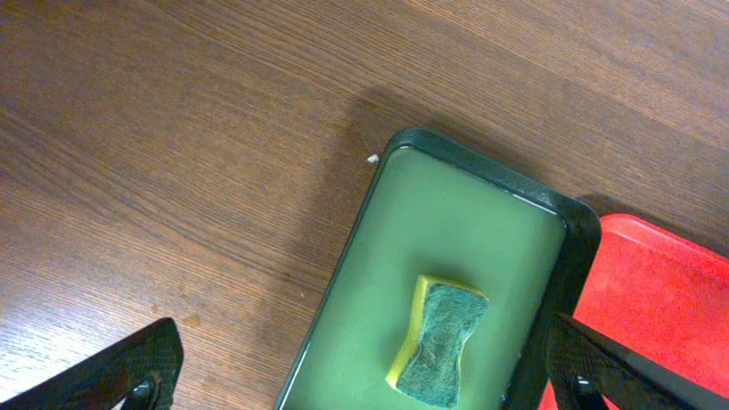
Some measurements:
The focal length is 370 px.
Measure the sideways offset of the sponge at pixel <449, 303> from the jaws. 6.5 centimetres to the right to line up with the sponge at pixel <449, 303>.
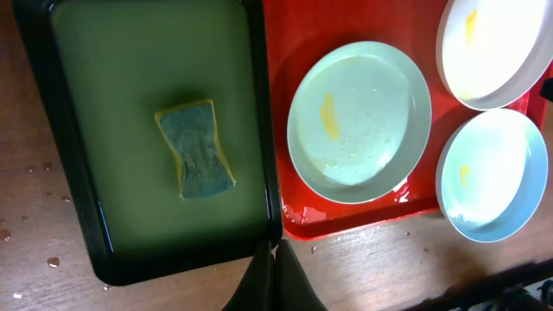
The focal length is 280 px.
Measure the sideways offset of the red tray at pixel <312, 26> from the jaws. 3.6 centimetres to the right to line up with the red tray at pixel <312, 26>.
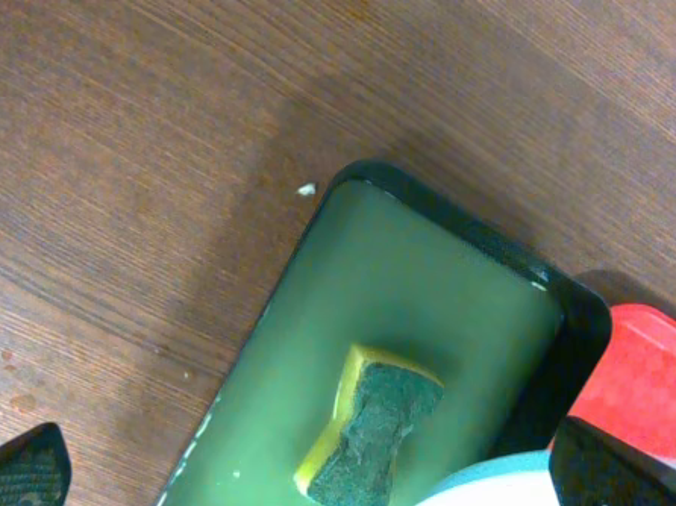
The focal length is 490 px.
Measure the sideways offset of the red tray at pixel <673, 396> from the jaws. 25.4 centimetres to the right to line up with the red tray at pixel <673, 396>.
